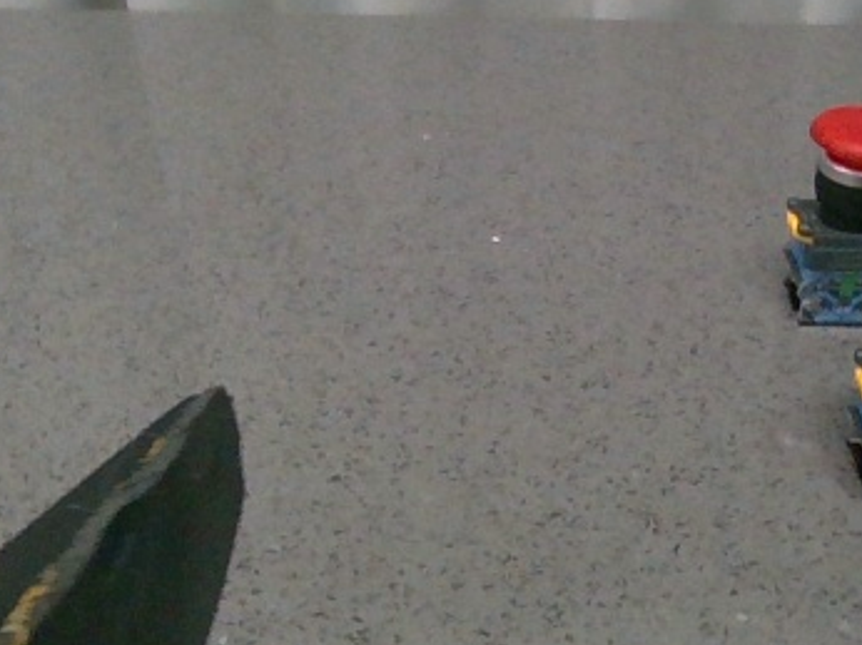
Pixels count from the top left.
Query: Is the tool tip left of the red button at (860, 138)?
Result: yes
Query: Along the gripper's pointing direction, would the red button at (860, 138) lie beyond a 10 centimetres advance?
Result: yes
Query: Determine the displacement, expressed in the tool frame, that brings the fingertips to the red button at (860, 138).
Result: right: 10.4 centimetres / down: 8.2 centimetres / forward: 22.3 centimetres
